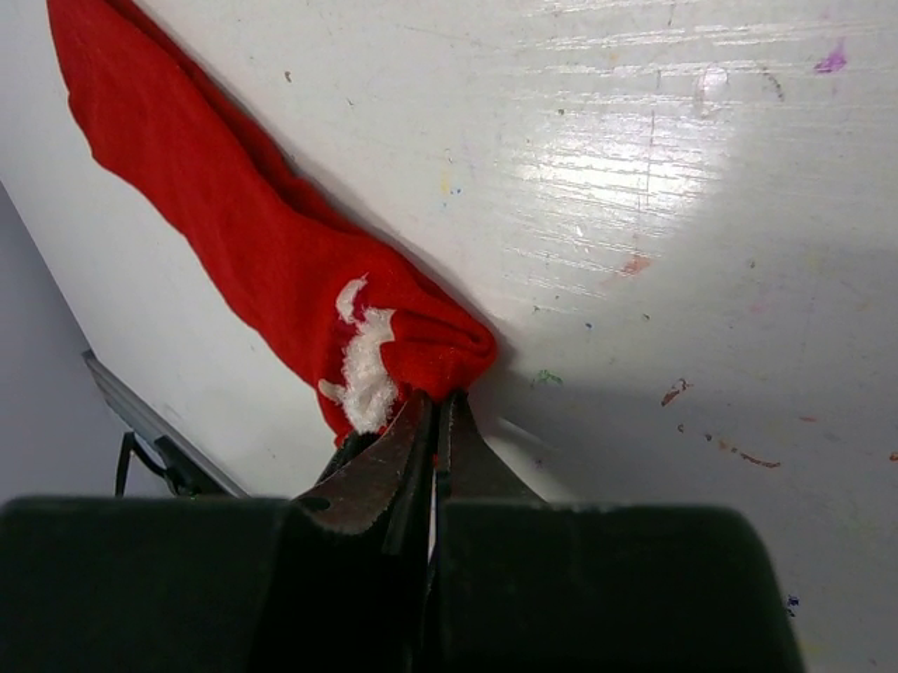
Fingertips: closer than 50 millimetres to the red sock at (x=239, y=225)? (yes/no)
no

